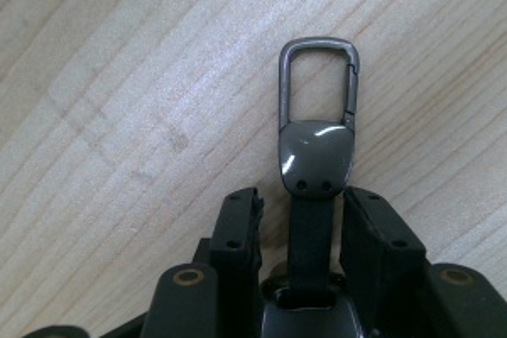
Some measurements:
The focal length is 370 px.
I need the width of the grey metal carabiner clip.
0.8 in
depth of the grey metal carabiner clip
3.9 in
